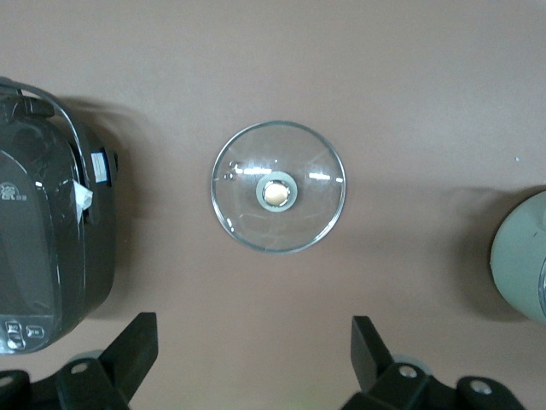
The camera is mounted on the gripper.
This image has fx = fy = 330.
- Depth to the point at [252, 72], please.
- 564 millimetres
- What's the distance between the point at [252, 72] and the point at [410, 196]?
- 356 millimetres
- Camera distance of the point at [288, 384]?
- 671 millimetres
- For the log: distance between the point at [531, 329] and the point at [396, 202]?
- 376 millimetres
